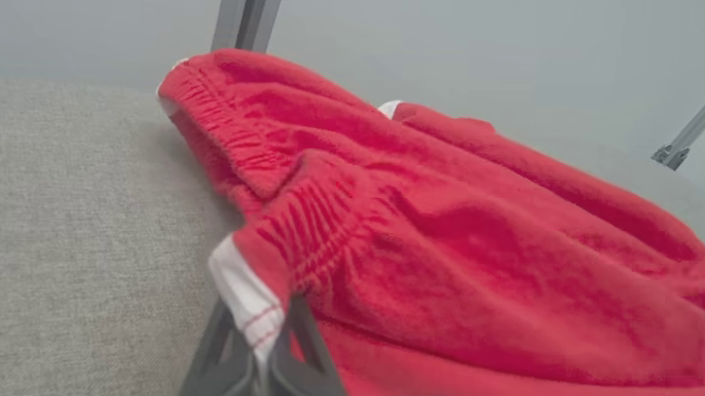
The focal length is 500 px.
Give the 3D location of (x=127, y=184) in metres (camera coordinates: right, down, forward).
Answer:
(-0.090, -0.006, 0.194)

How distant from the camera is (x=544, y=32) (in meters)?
0.797

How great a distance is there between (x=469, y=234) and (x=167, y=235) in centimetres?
10.8

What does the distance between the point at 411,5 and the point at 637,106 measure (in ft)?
1.856

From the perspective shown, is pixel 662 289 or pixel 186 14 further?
pixel 186 14

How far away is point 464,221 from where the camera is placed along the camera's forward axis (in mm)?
184

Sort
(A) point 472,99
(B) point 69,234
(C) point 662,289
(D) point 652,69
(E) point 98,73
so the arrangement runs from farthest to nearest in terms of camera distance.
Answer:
(D) point 652,69 → (A) point 472,99 → (E) point 98,73 → (C) point 662,289 → (B) point 69,234

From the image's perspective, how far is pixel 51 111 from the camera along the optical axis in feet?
0.730

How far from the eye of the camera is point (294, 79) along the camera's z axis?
0.234 meters

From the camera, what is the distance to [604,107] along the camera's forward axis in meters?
0.975

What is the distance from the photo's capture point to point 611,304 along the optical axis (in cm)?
18.5

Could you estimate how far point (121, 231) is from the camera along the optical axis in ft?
0.555

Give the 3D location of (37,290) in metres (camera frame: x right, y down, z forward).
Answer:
(-0.093, 0.027, 0.135)

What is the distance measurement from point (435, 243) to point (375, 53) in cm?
54.6

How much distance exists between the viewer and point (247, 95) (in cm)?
22.0

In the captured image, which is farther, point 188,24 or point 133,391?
point 188,24

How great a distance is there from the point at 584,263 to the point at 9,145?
221 mm

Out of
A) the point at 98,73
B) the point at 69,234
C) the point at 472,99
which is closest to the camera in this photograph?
the point at 69,234

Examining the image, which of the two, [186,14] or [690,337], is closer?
[690,337]

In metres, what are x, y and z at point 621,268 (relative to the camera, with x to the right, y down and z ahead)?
(0.093, 0.025, 0.188)

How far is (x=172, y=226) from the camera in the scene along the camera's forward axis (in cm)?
18.1

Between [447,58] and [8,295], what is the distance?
69.3 cm

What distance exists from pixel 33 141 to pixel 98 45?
354mm
